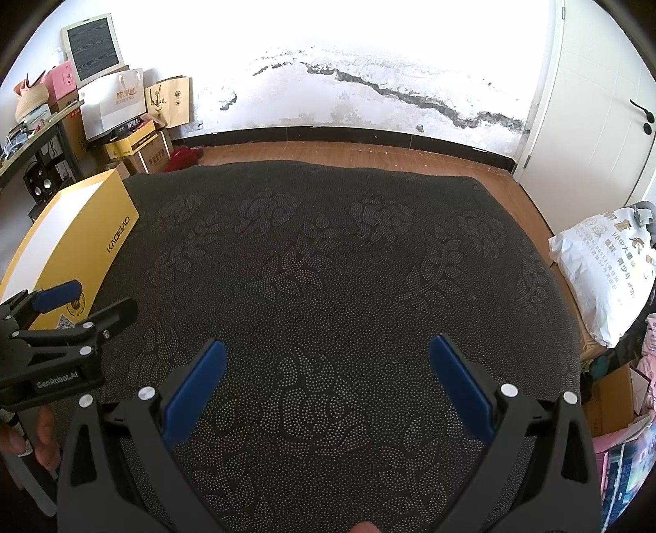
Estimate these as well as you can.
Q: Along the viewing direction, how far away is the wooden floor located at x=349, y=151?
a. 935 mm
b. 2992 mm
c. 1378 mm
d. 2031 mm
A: c
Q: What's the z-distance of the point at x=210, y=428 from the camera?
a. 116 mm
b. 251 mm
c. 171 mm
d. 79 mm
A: c
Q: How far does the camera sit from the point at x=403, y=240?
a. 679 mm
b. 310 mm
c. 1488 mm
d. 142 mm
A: b
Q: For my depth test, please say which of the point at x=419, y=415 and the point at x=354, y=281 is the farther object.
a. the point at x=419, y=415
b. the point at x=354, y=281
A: b
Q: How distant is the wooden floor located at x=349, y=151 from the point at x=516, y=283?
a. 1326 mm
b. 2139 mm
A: a
